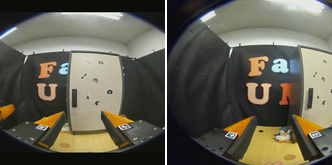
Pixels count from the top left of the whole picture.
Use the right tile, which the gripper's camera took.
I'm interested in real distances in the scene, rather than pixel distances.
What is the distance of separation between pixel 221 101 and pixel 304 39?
7.132 feet

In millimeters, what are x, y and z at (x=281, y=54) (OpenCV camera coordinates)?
(441, -478, 938)

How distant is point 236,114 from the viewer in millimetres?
967

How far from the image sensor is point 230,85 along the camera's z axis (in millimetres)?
1016

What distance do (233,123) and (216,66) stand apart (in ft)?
2.947

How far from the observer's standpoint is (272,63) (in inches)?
37.04

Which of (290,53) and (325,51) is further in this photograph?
(290,53)

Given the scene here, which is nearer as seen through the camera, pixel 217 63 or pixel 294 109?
pixel 294 109

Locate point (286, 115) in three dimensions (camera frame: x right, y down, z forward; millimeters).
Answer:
(444, 500, 766)

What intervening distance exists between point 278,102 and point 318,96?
0.545 metres

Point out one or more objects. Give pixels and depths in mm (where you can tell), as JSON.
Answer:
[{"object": "cabinet", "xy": [295, 87], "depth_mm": 486}, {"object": "small penguin plush", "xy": [284, 134], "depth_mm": 433}, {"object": "dark vertical handle", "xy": [309, 98], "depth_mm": 315}, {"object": "person", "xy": [275, 164]}, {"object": "round brown coaster", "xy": [289, 157]}]

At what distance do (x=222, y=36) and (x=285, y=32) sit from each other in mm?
1637

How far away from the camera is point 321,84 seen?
316 mm

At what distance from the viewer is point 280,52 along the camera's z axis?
0.944 m

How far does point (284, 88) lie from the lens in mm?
807

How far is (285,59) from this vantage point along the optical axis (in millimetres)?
905

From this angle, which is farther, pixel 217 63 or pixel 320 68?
pixel 217 63

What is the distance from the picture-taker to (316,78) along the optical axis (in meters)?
0.332
